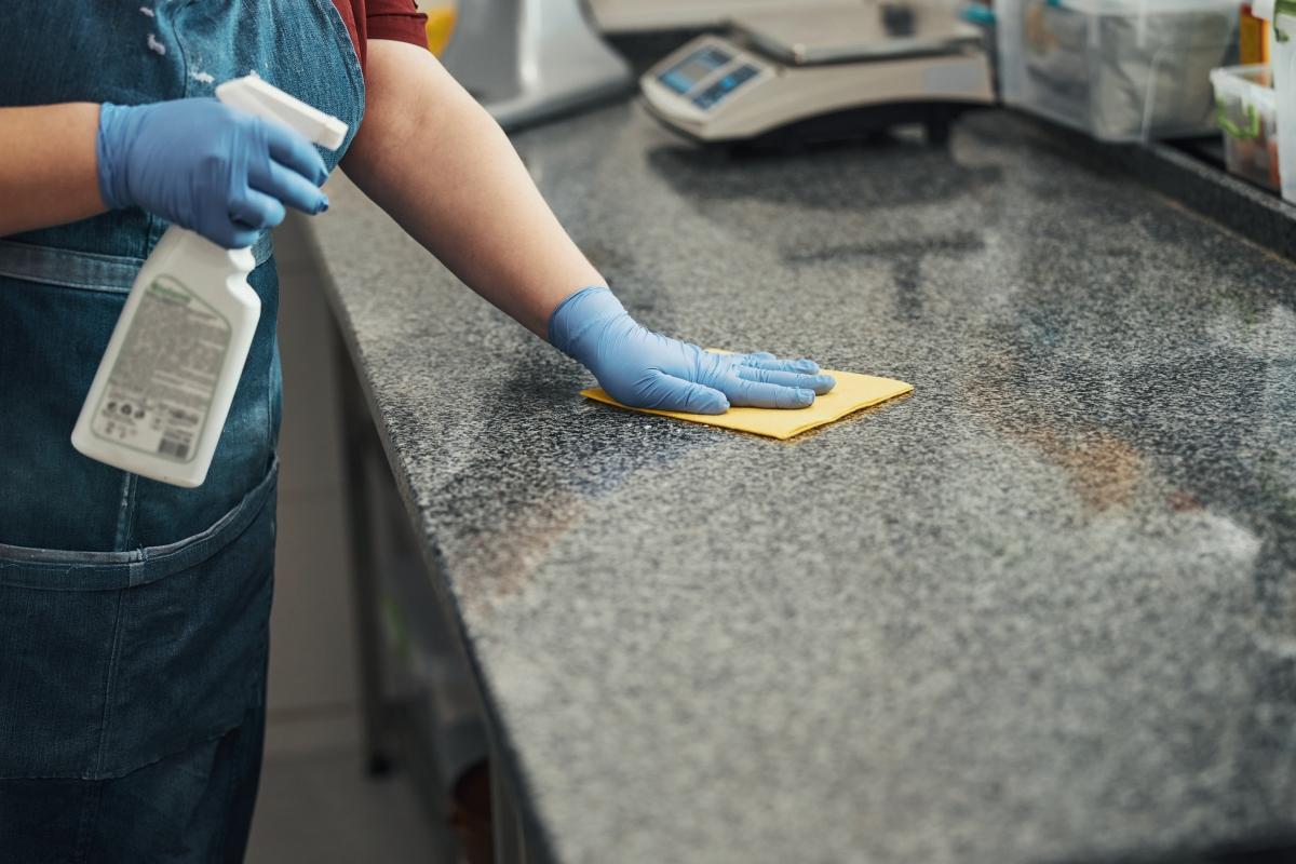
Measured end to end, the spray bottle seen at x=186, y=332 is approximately 0.24m.
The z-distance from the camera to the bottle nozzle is 1.29m.
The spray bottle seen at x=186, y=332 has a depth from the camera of 1.26m.
